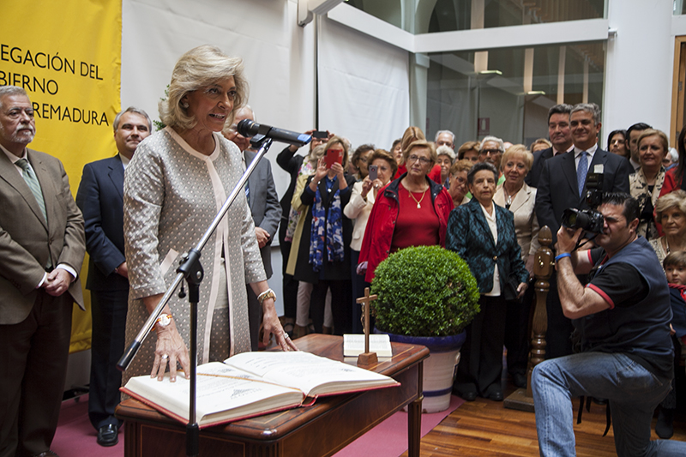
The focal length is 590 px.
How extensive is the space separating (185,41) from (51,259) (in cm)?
243

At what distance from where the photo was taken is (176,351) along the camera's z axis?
1458 mm

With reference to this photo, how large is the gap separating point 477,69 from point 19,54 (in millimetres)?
5501

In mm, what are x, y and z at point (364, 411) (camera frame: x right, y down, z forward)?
(58, 502, 1611)

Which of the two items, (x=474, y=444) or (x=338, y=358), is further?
(x=474, y=444)

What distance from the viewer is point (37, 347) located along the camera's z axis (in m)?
2.64

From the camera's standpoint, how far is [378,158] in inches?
181

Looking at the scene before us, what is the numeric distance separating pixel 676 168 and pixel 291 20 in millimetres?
3672

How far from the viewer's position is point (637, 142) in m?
4.21

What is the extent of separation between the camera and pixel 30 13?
10.4 ft

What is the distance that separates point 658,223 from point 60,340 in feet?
10.9

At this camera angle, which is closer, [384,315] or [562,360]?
[562,360]

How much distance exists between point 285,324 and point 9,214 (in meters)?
2.91

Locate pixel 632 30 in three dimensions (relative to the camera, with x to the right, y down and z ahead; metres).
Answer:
(3.17, -2.17, 6.42)

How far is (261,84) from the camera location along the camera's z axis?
17.3 ft

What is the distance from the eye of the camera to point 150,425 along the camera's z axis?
1.34 m

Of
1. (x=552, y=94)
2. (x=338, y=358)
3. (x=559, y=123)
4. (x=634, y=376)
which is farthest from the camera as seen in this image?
(x=552, y=94)

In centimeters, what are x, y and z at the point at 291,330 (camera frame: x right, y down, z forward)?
(-45, 88, 505)

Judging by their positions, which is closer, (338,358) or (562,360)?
(338,358)

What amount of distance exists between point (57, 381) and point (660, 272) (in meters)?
2.67

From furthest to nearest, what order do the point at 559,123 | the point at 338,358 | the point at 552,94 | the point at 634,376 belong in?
the point at 552,94 → the point at 559,123 → the point at 634,376 → the point at 338,358

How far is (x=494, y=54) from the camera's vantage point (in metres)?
7.20

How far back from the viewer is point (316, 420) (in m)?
1.38
